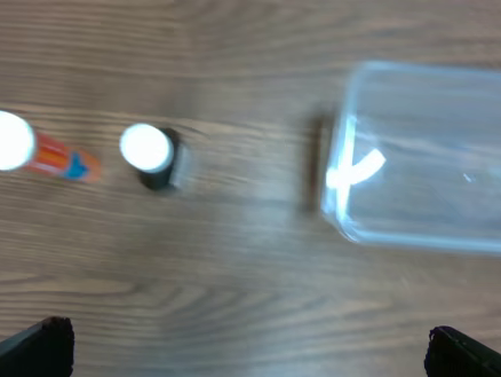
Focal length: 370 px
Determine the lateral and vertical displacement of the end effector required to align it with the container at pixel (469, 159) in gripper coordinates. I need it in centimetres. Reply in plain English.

To line the gripper up with the container at pixel (469, 159) in its own frame, it should move 22.1 cm to the right and 4.7 cm down.

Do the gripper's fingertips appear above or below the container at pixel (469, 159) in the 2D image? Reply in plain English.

The gripper's fingertips appear below the container at pixel (469, 159) in the 2D image.

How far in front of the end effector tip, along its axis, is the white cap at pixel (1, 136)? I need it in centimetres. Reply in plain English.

Approx. 14.4 cm.

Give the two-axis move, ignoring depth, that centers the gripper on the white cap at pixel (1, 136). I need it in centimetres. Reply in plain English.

You'd go 14.6 cm to the left and 1.4 cm up.

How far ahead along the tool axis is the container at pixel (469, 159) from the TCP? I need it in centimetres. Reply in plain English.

28.2 cm ahead.

